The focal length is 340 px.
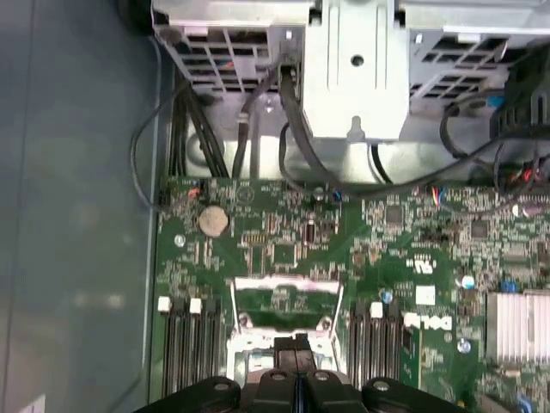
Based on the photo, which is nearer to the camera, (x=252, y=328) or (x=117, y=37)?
(x=117, y=37)

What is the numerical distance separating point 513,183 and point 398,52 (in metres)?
0.14

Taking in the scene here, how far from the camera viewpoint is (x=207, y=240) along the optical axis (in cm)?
23.5

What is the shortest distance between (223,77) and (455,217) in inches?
7.15

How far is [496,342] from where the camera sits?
0.718 ft

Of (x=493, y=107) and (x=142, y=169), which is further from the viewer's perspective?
(x=493, y=107)

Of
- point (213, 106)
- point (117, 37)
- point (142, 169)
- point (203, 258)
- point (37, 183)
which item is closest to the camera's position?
point (37, 183)

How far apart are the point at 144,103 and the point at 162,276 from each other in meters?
0.12

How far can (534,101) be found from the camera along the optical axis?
160 millimetres

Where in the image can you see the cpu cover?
[284, 281]

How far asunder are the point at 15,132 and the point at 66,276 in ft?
0.20

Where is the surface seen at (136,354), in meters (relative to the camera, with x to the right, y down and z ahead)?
(-0.086, 0.091, 0.213)

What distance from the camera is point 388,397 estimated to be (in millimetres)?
98

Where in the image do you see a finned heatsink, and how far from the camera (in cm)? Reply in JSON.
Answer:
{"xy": [516, 323], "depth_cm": 21.9}

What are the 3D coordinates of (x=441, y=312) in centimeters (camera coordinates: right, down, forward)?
(11.3, 6.9, 22.8)

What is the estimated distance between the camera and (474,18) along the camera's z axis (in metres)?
0.16

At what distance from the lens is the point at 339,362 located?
0.741 feet

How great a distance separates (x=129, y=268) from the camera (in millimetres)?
201

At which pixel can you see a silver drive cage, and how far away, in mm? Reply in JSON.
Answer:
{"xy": [356, 68], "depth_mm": 155}

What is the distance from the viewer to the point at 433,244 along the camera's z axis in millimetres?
231
